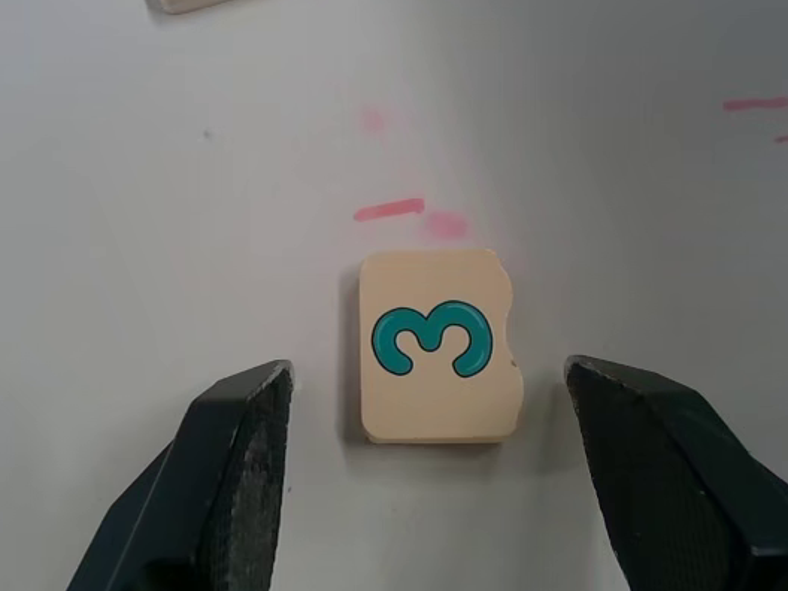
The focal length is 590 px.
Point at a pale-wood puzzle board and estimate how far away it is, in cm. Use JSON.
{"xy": [441, 385], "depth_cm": 10.1}
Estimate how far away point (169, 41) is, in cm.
13.3
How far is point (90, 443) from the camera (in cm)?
10.0
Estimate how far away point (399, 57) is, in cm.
13.4
